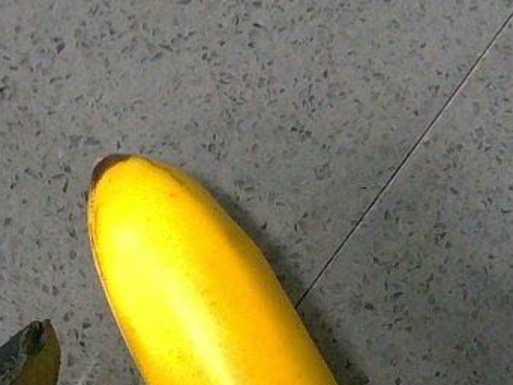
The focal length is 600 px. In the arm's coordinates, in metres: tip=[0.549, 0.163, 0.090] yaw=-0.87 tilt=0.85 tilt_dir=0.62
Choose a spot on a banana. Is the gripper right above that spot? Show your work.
Banana: at (225, 370)
Spot straight below the gripper: (262, 343)
Offset right in the image ≈ -0.007 m
Offset up in the image ≈ -0.006 m
Image right, in the arm's axes = (cos(yaw), sin(yaw)) = (cos(-0.87), sin(-0.87)) = (0.645, -0.764)
Image up, in the arm's axes = (-sin(yaw), cos(yaw)) = (0.764, 0.645)
Move = offset right × image right + offset up × image up = -0.007 × (0.645, -0.764) + (-0.006) × (0.764, 0.645) = (-0.009, 0.001) m
New position = tip + move = (0.549, 0.163) + (-0.009, 0.001) = (0.540, 0.164) m
Length of the move = √((-0.009)² + 0.001²) = 0.009 m
Lined up (within 0.02 m)? 0.009 < 0.02, so yes
